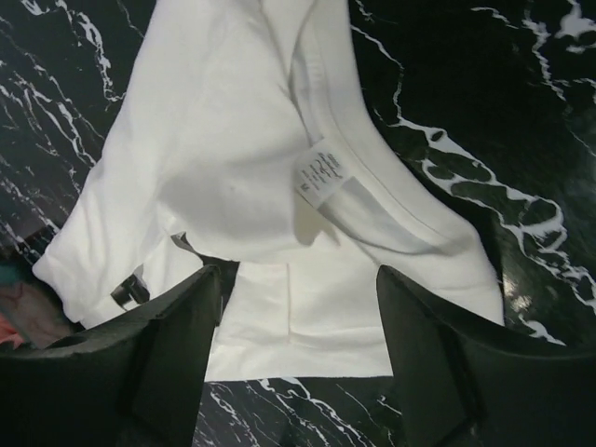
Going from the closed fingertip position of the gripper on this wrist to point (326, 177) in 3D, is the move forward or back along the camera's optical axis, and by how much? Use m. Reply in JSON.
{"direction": "forward", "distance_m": 0.070}

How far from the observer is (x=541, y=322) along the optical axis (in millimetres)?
202

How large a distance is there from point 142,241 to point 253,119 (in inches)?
8.58

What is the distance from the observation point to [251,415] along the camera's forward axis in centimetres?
46.0

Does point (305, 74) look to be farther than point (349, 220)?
No

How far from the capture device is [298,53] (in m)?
0.20

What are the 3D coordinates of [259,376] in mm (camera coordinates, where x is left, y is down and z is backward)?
(45, 157, -384)

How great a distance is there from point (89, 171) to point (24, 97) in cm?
10.6

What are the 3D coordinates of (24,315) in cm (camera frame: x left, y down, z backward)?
(45.5, 14.4, -59.2)

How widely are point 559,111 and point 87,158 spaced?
39.8 centimetres

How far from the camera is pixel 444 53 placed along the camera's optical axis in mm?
166

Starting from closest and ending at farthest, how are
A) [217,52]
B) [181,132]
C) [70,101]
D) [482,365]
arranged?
[482,365], [217,52], [181,132], [70,101]

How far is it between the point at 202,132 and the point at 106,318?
1.388 feet

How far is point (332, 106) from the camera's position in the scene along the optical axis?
20.1cm

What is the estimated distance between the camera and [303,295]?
0.939 ft

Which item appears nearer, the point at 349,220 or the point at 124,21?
the point at 349,220

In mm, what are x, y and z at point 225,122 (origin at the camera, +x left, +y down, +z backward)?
(50, -70, -241)

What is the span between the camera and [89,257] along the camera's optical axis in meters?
0.46

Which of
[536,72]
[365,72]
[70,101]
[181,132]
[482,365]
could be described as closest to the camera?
[482,365]

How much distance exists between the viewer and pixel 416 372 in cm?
10.1

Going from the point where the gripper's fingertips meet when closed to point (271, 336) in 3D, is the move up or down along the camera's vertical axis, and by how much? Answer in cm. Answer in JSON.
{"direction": "down", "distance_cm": 7.9}

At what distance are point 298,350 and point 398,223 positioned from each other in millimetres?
165

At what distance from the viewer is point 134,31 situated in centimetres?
25.7

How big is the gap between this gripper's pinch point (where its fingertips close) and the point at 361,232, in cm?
9.4

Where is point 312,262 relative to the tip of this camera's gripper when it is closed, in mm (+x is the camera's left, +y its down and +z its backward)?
(-9, 6, -115)

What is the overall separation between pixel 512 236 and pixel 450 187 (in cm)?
4.0

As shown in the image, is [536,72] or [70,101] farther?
[70,101]
